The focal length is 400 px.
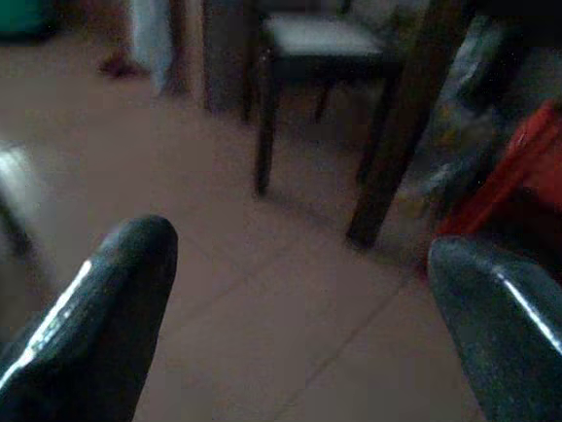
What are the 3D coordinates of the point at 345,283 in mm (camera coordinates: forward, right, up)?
(960, 156, -176)

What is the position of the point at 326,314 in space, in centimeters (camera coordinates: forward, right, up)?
(89.8, 10.2, -23.6)

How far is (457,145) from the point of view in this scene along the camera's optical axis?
3.249 ft

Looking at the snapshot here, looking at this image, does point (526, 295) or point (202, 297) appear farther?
point (202, 297)

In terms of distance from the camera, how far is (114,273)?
0.070 meters

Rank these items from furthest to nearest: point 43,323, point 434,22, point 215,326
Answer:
point 215,326 > point 434,22 > point 43,323

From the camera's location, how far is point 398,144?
82.5 centimetres

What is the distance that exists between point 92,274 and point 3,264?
1.016 metres

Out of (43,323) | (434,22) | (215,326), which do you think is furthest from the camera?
(215,326)

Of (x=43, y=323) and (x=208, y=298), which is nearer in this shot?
(x=43, y=323)

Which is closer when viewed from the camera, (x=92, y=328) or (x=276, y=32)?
(x=92, y=328)

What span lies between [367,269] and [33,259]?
79.4 cm

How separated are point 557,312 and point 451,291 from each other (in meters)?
0.026

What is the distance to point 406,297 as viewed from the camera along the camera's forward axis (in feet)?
3.138

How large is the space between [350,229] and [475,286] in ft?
3.116

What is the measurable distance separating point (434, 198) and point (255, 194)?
501mm

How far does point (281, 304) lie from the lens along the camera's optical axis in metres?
0.900

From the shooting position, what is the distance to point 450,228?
919 millimetres

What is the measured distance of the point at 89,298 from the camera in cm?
6.4

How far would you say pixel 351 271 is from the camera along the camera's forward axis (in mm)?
985

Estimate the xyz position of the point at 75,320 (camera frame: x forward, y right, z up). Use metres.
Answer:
(0.060, -0.032, -0.017)

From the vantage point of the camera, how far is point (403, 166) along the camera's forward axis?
33.70 inches

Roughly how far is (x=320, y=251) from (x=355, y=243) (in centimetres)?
9.7
